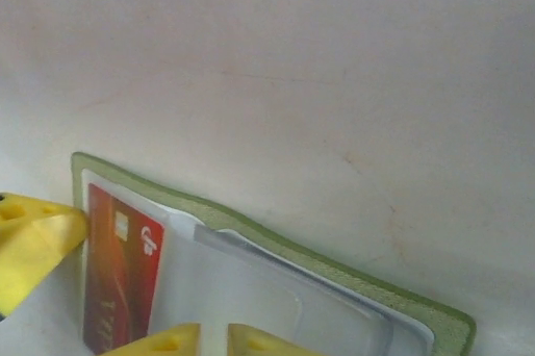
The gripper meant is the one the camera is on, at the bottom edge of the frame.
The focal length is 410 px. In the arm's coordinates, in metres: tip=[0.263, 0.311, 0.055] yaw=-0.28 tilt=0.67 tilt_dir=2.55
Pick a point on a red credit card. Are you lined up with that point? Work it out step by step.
Red credit card: pixel (125, 237)
Going straight down, the gripper lands at: (294, 277)
Gap right in the image ≈ -0.076 m
Gap up in the image ≈ -0.005 m, after correcting for the viewing angle (in raw pixels, the point is above the landing spot)
Image right, in the arm's axes = (cos(yaw), sin(yaw)) = (cos(-0.28), sin(-0.28)) = (0.961, -0.276)
Image up, in the arm's axes = (-sin(yaw), cos(yaw)) = (0.276, 0.961)
Move = gap right × image right + gap up × image up = -0.076 × (0.961, -0.276) + (-0.005) × (0.276, 0.961) = (-0.074, 0.016) m
Goal = tip + move = (0.263, 0.311) + (-0.074, 0.016) = (0.189, 0.327) m
Distance to move = √((-0.074)² + 0.016²) = 0.076 m
Lined up (within 0.02 m)? 0.076 ≥ 0.02, so no
